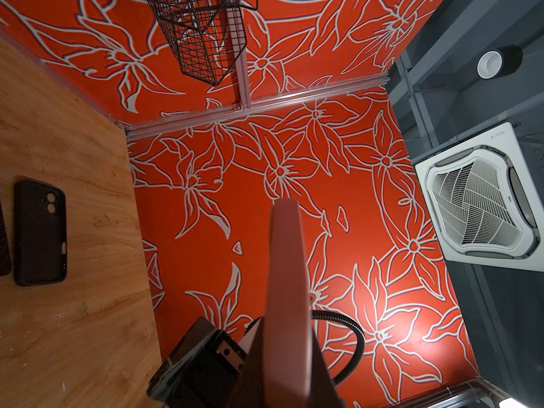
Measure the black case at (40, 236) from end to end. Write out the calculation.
Physical size ~ 15.2 cm
Endpoints: (40, 182), (40, 285)
Size in the image = 285 - 182 = 103 px
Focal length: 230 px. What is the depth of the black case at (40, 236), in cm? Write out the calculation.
Distance from the camera = focal length * physical size / size in the image = 230 * 15.2 / 103 = 33.9 cm
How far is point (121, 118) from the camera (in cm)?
70.4
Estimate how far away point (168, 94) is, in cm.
66.3
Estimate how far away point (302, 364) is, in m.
0.058
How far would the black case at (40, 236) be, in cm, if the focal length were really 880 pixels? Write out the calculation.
Distance from the camera = focal length * physical size / size in the image = 880 * 15.2 / 103 = 129.9 cm
